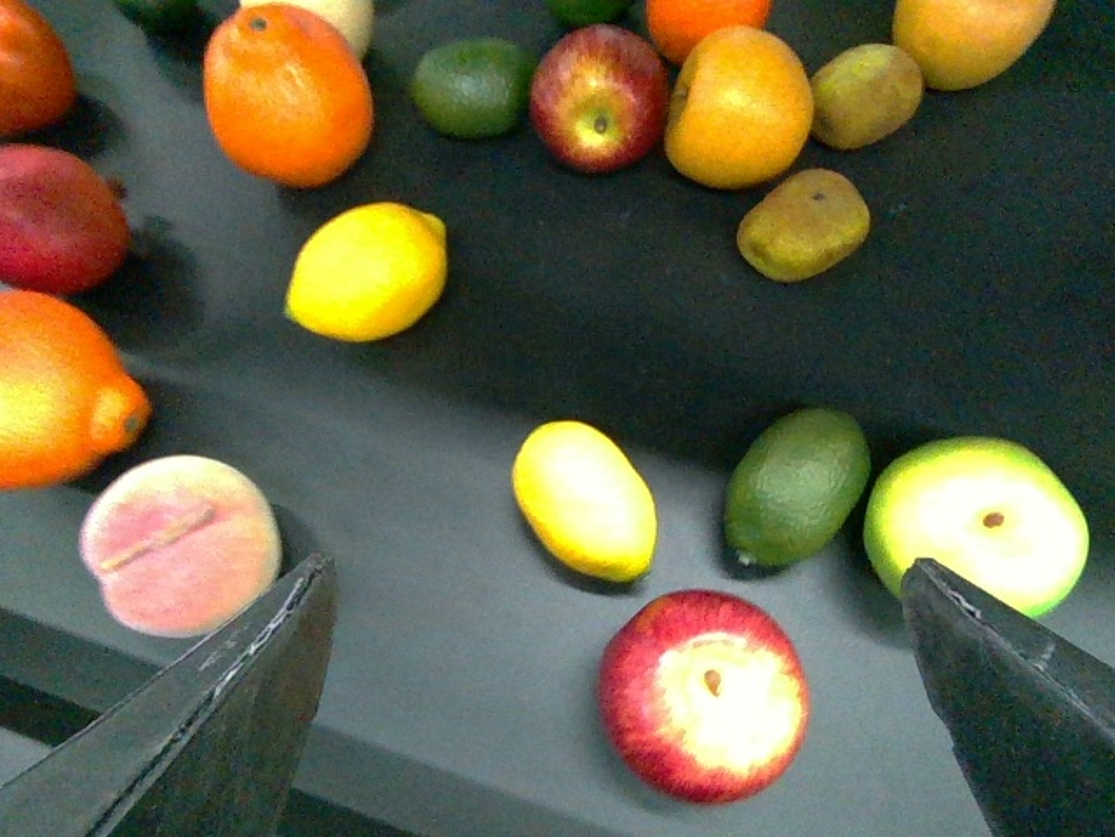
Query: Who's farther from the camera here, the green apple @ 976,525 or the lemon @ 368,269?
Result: That would be the lemon.
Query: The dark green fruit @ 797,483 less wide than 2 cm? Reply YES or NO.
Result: NO
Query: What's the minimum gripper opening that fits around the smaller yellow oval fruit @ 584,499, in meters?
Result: About 0.057 m across.
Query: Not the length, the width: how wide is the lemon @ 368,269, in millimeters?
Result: 74 mm or so.
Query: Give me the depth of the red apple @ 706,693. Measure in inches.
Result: Close to 10.6 in.
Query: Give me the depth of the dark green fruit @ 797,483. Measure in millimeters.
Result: It's about 317 mm away.
